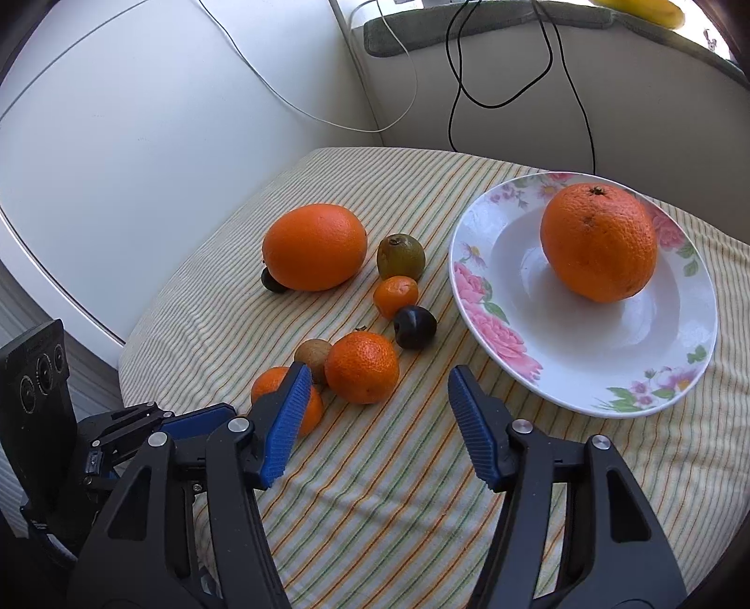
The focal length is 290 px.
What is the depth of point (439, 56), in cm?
33.3
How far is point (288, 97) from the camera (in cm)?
37.2
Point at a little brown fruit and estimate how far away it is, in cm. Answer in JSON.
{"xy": [313, 357], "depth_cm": 15.4}
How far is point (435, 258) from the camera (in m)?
0.204
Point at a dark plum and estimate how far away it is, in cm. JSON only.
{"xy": [414, 327], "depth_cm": 15.5}
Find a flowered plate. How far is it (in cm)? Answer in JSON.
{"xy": [474, 286], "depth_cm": 14.6}
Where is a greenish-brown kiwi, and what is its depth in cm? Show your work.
Location: (401, 256)
Edges: (376, 256), (425, 257)
Size in pixels = sqrt((425 - 376)^2 + (257 - 256)^2) = 49 px
Real size ≈ 3.2 cm
Depth = focal length * real size / size in pixels = 290 * 3.2 / 49 = 18.9 cm
